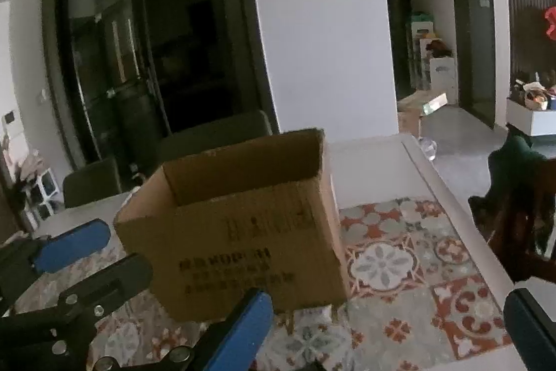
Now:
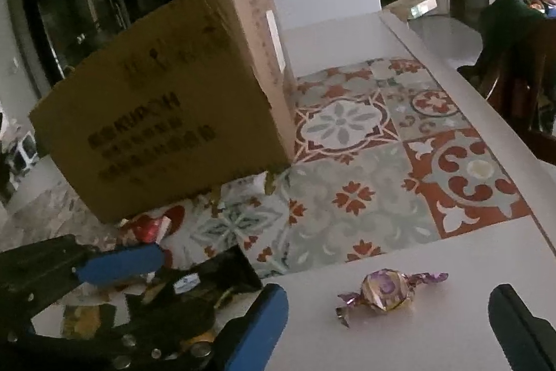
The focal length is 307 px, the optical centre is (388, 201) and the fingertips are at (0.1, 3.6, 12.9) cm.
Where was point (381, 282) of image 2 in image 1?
out of view
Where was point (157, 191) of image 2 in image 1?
[232, 305]
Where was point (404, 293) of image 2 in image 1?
out of view
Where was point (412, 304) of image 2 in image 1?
out of view
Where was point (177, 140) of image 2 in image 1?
[263, 278]
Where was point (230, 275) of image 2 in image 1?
out of view
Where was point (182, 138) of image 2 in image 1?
[268, 278]
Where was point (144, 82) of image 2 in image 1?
[241, 237]
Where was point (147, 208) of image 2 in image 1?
[221, 316]
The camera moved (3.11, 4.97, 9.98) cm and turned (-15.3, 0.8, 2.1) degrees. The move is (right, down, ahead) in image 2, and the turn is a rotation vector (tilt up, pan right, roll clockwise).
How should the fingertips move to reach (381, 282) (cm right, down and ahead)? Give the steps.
Match in image 1: out of view, so can't triangulate
Estimated depth: about 14.2 cm
Right of the camera = (x - centre x) * depth / focal length = (381 - 388) * 14.2 / 307 = -0.3 cm
Down from the camera = (y - centre y) * depth / focal length = (282 - 201) * 14.2 / 307 = 3.7 cm
From the fingertips = (right, down, depth) - fingertips = (-0.3, 3.7, 14.2) - (0.1, 3.6, 12.9) = (-0.4, 0.1, 1.3) cm
Would the fingertips close on that exact spot? maybe
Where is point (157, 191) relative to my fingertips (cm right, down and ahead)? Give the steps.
Match in image 1: (232, 305)
Lens distortion: too large to triangulate
Estimated depth: about 20.8 cm
Right of the camera: about -19.8 cm
Down from the camera: about -0.9 cm
From the fingertips = (right, down, depth) - fingertips = (-19.8, -0.9, 20.8) - (0.1, 3.6, 12.9) = (-19.9, -4.5, 7.9) cm
Would the fingertips close on that exact spot? no
